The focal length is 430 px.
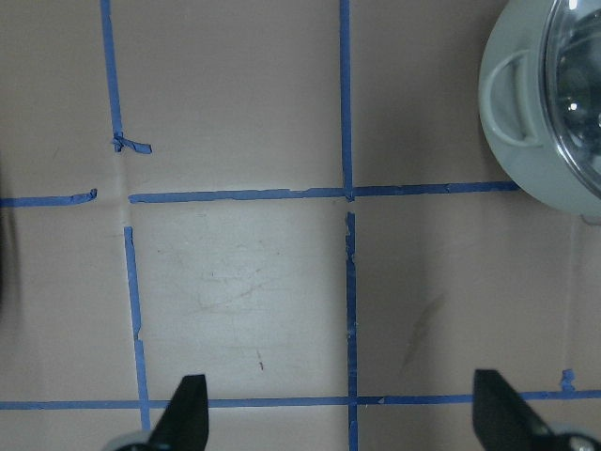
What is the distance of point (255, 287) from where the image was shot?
18.88 inches

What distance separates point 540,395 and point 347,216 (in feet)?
0.988

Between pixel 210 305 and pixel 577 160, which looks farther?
pixel 210 305

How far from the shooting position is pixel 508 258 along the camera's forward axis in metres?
0.468

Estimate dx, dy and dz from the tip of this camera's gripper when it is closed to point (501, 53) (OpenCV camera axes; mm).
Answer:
(150, -200, 196)

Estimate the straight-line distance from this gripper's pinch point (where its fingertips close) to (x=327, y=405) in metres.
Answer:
0.371

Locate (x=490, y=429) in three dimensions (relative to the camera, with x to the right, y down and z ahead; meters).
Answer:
(0.057, 0.063, 0.132)

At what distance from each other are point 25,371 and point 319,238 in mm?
375

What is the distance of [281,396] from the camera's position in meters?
0.499

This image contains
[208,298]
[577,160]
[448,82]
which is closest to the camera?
[577,160]

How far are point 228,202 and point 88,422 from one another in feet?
1.025

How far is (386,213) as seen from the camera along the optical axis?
464 millimetres

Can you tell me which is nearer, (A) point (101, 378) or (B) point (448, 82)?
(B) point (448, 82)

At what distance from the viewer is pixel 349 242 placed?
470 mm

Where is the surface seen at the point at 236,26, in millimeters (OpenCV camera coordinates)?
(-69, -200, 438)

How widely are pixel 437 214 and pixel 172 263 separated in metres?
0.292

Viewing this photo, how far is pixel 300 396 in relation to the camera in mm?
498

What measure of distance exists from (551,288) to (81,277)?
1.699 ft

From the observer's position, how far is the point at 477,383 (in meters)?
0.142

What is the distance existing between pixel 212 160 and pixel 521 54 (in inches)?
11.76

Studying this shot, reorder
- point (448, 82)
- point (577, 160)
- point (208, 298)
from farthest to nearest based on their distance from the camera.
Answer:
point (208, 298) → point (448, 82) → point (577, 160)

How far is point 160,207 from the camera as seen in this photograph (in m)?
0.468

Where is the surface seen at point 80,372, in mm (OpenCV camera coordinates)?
(-259, 171, 500)

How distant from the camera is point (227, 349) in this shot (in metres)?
0.491

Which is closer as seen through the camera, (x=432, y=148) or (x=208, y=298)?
(x=432, y=148)

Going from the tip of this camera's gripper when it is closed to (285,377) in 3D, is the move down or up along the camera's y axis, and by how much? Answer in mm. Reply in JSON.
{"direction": "down", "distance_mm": 115}

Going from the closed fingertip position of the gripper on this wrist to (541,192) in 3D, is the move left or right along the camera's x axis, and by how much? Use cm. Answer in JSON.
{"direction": "right", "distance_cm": 19.6}
